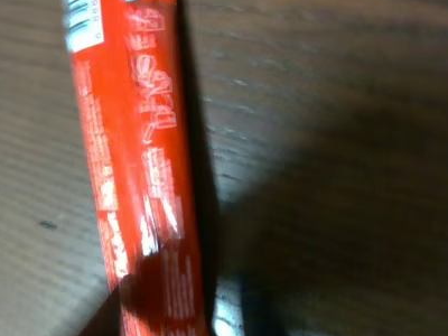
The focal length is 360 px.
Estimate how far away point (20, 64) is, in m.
0.114
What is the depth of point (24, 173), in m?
0.120
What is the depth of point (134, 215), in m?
0.088
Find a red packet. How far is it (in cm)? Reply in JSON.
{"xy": [121, 2], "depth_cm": 8.4}
